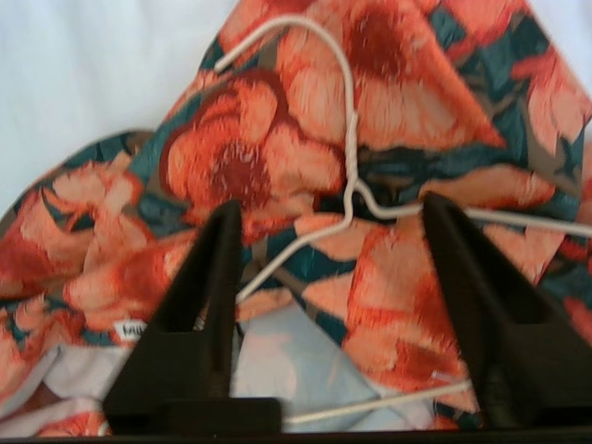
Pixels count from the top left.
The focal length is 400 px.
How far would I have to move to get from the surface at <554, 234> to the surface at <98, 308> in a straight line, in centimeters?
~25.4 centimeters
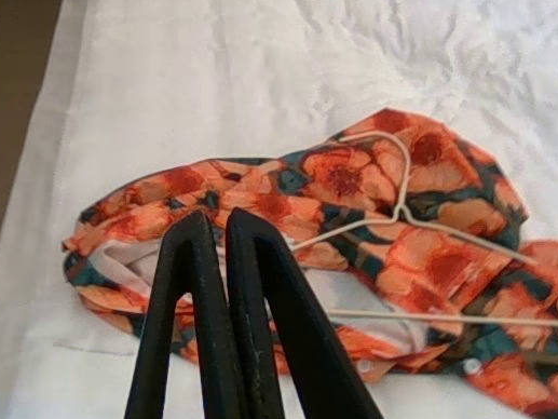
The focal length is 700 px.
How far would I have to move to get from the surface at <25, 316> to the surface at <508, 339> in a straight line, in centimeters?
~42.9 centimeters
